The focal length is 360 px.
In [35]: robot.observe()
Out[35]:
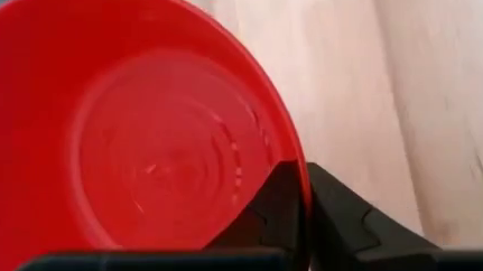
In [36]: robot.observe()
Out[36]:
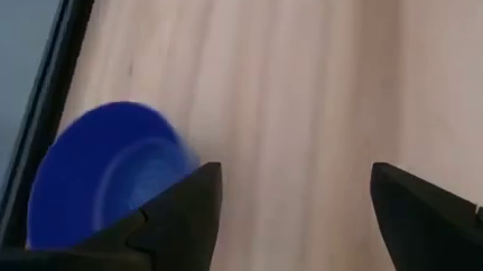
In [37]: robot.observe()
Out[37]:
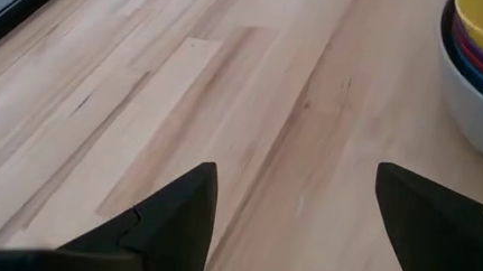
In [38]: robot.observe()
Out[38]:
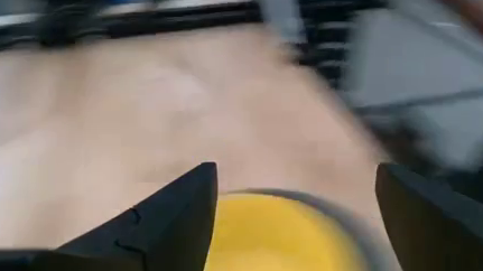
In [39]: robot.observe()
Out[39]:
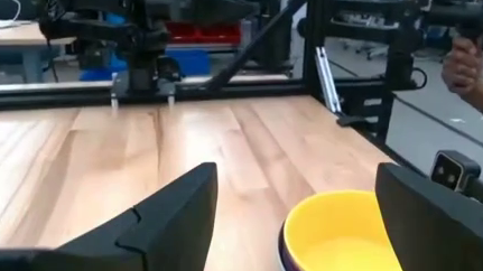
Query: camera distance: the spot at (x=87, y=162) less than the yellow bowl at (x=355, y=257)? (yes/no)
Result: No.
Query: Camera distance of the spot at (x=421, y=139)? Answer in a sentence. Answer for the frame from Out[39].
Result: The z-distance from the camera to the spot at (x=421, y=139) is 263.7 cm.
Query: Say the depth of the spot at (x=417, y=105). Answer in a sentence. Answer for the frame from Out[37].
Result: The distance between the lens and the spot at (x=417, y=105) is 23.2 cm.
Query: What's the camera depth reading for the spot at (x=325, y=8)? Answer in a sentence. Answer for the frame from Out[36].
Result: The depth of the spot at (x=325, y=8) is 25.8 cm.
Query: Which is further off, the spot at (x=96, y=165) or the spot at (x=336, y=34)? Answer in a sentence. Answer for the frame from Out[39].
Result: Of the spot at (x=96, y=165) and the spot at (x=336, y=34), the more distant from the viewpoint is the spot at (x=336, y=34).
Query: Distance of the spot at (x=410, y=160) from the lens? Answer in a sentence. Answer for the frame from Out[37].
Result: Relative to the camera, the spot at (x=410, y=160) sits at a depth of 21.1 cm.
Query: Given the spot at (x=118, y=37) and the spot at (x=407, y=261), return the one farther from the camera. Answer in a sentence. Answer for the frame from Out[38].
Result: Seen from the camera, of the spot at (x=118, y=37) and the spot at (x=407, y=261) the further one is the spot at (x=118, y=37).
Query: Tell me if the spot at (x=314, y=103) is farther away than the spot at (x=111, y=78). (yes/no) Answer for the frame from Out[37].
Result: No.
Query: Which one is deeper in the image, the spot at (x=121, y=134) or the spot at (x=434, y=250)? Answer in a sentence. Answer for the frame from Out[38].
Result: Of the pair the spot at (x=434, y=250) and the spot at (x=121, y=134), the one farther out is the spot at (x=121, y=134).
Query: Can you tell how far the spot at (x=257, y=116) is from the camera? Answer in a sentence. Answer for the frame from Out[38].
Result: The distance between the lens and the spot at (x=257, y=116) is 50.3 cm.
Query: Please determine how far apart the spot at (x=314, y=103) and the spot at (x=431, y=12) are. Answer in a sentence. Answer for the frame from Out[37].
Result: As the crow flies, the spot at (x=314, y=103) to the spot at (x=431, y=12) is 13.1 cm.
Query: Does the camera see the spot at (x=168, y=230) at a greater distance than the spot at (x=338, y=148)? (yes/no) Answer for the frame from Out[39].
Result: No.
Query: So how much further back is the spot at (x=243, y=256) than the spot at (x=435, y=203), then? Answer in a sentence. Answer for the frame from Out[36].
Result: The range offset of the spot at (x=243, y=256) beyond the spot at (x=435, y=203) is 15.6 cm.
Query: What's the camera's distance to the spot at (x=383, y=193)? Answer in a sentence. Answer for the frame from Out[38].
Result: The range from the camera to the spot at (x=383, y=193) is 9.9 cm.
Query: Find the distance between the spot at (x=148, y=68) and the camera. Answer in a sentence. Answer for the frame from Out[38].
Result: The spot at (x=148, y=68) has a depth from the camera of 63.4 cm.
